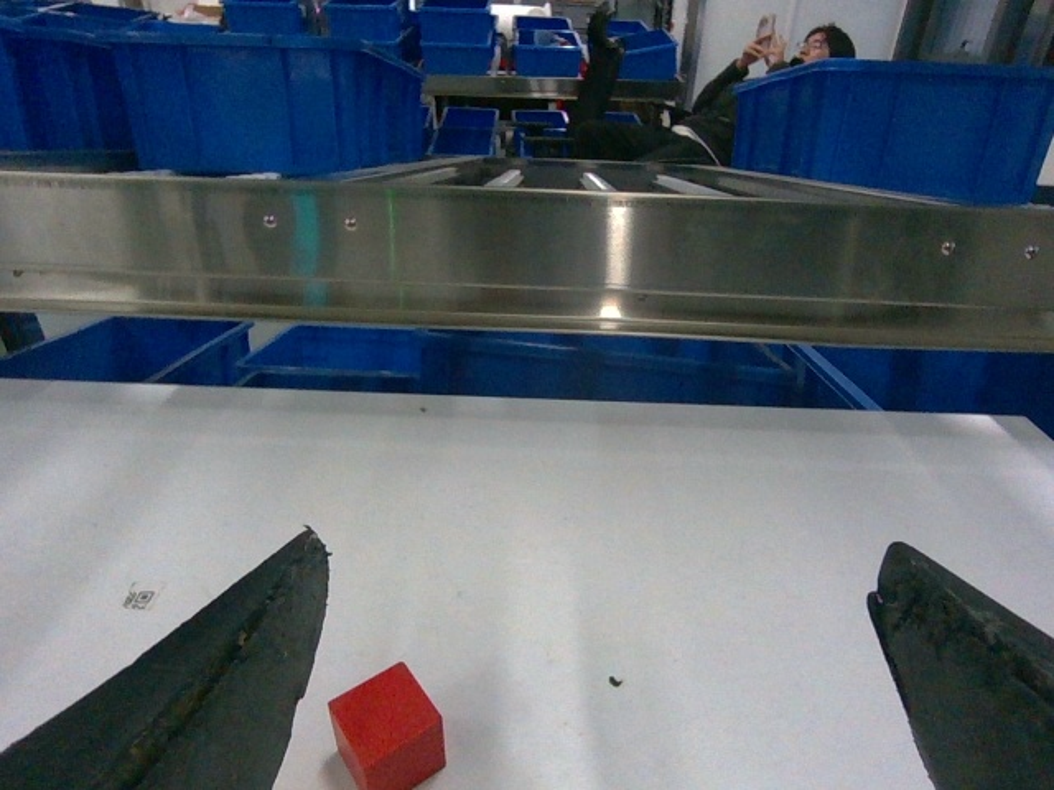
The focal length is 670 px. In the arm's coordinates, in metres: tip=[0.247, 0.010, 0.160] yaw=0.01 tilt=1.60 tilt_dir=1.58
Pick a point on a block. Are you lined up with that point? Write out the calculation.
Block: pixel (386, 729)
Where the gripper would land if it went straight down: below the picture
Gap right in the picture ~ -0.065 m
Gap up in the picture ~ 0.091 m
Picture right, in the arm's axes = (cos(yaw), sin(yaw)) = (cos(0.01), sin(0.01)) = (1.000, 0.010)
Picture up, in the arm's axes = (-sin(yaw), cos(yaw)) = (-0.010, 1.000)
Move = gap right * picture right + gap up * picture up = -0.065 * (1.000, 0.010) + 0.091 * (-0.010, 1.000) = (-0.066, 0.090) m
Target = tip + move = (0.247, 0.010) + (-0.066, 0.090) = (0.181, 0.100) m
Distance to move = sqrt((-0.066)**2 + 0.090**2) = 0.112 m
Lined up (within 0.02 m)? 0.112 >= 0.02, so no
